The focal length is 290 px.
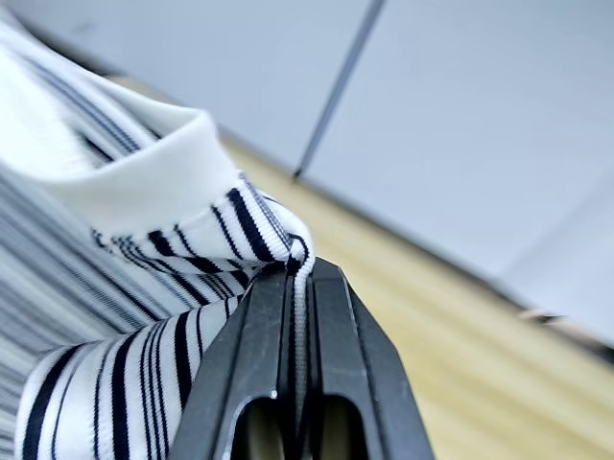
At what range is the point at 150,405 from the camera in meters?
0.095

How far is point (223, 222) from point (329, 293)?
34mm

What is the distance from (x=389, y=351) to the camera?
61 millimetres

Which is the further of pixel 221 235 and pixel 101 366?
pixel 101 366

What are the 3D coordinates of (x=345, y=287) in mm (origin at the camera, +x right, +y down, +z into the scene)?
(10, 10, 73)

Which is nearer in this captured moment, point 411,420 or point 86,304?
point 411,420

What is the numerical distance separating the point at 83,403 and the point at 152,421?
0.086ft

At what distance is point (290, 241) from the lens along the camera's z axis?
0.079 metres

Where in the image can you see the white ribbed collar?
(144, 182)

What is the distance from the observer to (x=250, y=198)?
7.8cm

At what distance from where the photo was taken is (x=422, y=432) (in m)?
0.053

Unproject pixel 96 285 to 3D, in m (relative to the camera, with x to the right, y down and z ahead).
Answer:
(-0.083, 0.015, 0.116)

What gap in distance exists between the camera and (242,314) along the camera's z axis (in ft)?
0.216

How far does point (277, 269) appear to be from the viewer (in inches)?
3.13

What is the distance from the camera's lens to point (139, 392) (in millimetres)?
96

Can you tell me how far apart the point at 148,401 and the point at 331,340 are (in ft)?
0.241

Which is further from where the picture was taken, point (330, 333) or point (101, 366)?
point (101, 366)

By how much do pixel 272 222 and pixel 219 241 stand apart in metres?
0.015
